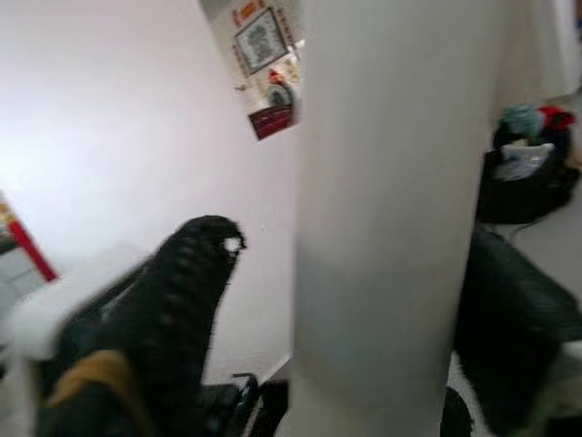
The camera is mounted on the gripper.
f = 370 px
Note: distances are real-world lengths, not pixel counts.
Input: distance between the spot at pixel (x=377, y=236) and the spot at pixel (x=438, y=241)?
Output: About 1.1 cm.
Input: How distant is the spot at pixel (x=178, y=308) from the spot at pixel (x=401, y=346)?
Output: About 4.4 cm.
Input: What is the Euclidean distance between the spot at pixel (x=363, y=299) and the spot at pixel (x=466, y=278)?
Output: About 2.4 cm.
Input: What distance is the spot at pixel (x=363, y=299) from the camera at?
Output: About 6.9 cm.
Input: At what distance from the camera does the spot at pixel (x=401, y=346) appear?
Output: About 7.0 cm.
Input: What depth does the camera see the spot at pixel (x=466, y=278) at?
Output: About 7.6 cm.
